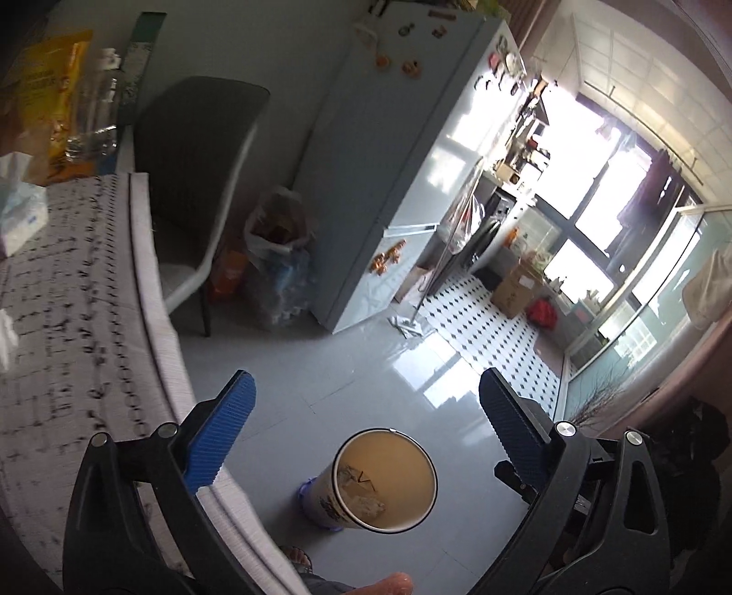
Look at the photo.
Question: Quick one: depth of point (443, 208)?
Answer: 119.3 cm

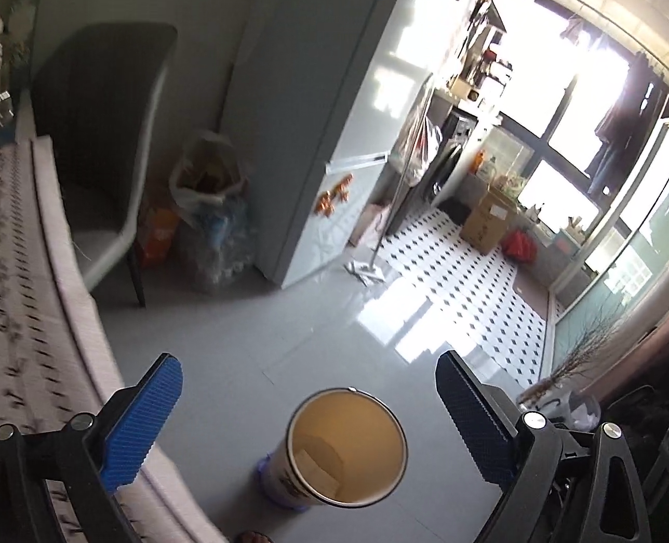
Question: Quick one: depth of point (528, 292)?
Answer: 229.6 cm

